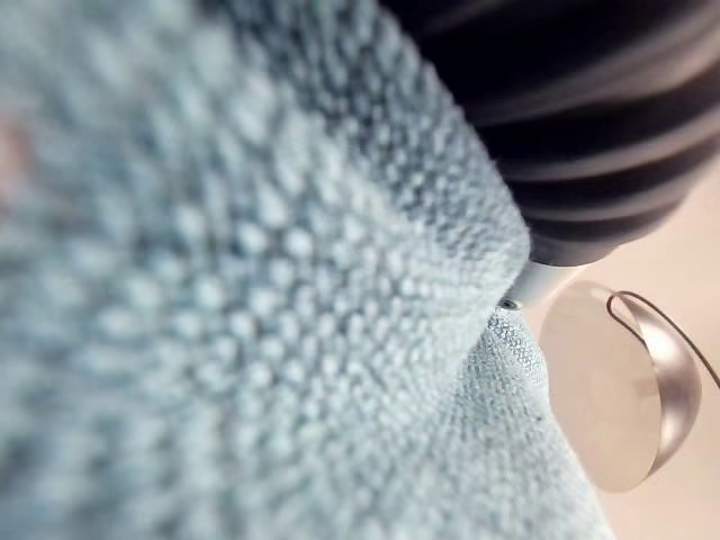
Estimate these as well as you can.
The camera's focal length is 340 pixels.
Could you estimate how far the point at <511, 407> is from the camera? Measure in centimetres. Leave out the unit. 9.2
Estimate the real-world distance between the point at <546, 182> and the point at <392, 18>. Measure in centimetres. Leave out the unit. 4.3
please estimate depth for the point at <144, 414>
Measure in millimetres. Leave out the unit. 48
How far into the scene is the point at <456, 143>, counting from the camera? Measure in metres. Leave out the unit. 0.062
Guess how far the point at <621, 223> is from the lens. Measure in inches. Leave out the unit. 3.0
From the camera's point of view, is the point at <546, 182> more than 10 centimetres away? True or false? False.
